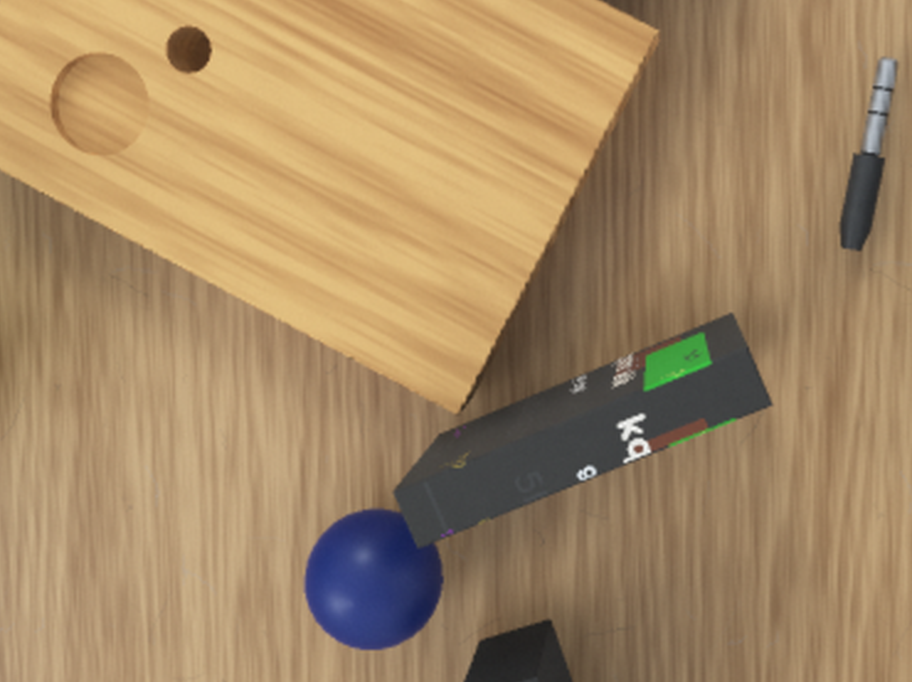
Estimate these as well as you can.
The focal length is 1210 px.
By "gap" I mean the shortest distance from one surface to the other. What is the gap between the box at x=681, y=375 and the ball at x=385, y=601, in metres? 0.014 m.
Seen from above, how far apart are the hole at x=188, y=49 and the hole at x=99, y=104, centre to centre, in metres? 0.032 m.
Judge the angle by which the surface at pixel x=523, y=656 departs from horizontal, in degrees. 90 degrees.
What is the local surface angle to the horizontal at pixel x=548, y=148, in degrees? 0 degrees.
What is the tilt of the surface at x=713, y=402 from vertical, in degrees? 90 degrees.
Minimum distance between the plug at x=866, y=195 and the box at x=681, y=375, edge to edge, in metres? 0.039 m.
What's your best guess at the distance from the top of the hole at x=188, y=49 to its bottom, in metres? 0.021 m.
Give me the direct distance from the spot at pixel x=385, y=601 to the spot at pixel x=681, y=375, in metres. 0.117 m.
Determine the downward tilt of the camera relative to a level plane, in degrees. 77 degrees.
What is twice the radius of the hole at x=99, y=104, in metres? 0.031 m.
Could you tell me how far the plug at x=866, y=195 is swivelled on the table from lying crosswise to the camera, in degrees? 81 degrees.
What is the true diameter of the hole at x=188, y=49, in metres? 0.014 m.
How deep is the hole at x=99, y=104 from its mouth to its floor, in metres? 0.005 m.
